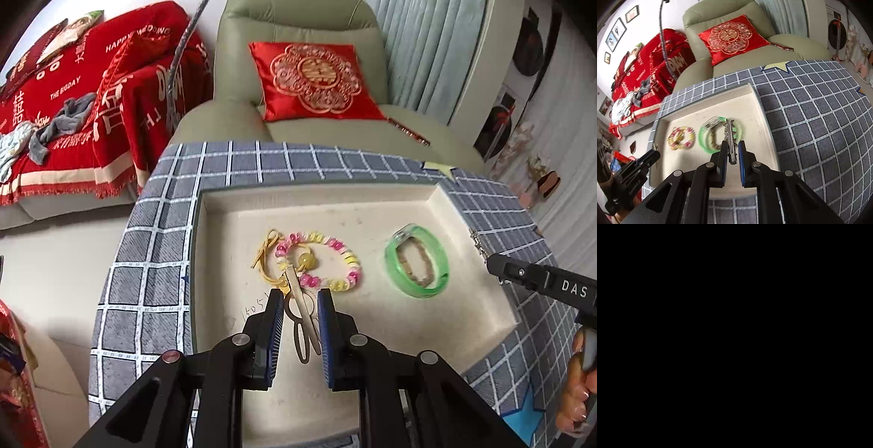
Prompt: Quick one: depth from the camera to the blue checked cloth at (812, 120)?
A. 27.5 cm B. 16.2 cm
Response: B

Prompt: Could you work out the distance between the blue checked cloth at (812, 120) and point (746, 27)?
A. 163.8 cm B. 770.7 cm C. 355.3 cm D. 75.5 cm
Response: D

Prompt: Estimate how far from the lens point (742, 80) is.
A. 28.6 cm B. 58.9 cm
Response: A

